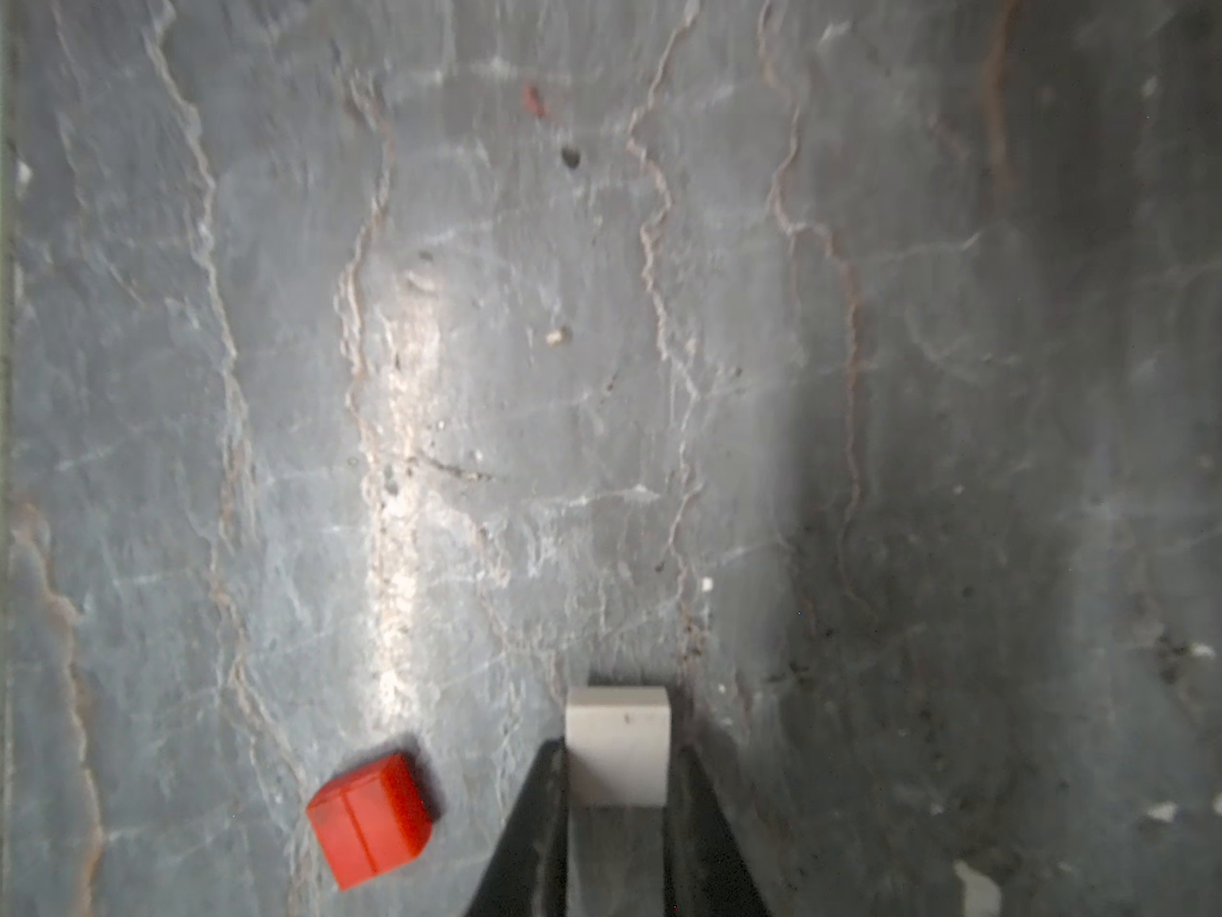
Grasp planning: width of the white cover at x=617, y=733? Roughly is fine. Best guess: 2 cm.
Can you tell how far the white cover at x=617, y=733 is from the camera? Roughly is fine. Roughly 9 cm.
